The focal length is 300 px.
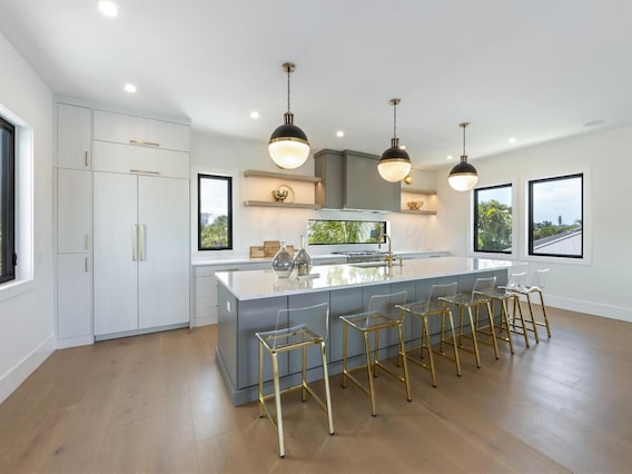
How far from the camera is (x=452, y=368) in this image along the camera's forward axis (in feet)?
8.87

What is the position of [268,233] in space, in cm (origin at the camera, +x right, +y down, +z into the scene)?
(-79, -6, 507)

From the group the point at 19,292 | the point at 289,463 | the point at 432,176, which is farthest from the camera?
the point at 432,176

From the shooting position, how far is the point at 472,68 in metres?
2.58

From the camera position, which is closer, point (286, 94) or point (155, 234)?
point (286, 94)

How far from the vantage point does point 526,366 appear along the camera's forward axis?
107 inches

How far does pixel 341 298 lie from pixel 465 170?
85.8 inches

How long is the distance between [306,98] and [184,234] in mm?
2290

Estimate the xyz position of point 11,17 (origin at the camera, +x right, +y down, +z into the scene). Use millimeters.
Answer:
(-2064, -1494, 2135)

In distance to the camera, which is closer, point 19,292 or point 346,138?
point 19,292

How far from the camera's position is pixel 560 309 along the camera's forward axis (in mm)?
4509

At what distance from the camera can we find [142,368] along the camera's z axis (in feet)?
9.32

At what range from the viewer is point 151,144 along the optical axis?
3759mm

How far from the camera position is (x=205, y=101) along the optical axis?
134 inches

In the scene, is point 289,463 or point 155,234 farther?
point 155,234

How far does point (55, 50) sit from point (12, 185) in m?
1.21

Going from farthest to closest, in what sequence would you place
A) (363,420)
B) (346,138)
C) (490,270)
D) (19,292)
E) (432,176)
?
(432,176)
(346,138)
(490,270)
(19,292)
(363,420)

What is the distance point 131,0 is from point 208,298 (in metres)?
3.20

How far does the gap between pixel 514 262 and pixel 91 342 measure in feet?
20.8

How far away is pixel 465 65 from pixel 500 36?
40 cm

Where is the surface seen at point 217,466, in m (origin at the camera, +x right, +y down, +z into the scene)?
(-0.53, 1.24, 1.63)

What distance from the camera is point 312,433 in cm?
188

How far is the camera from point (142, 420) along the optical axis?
207 centimetres
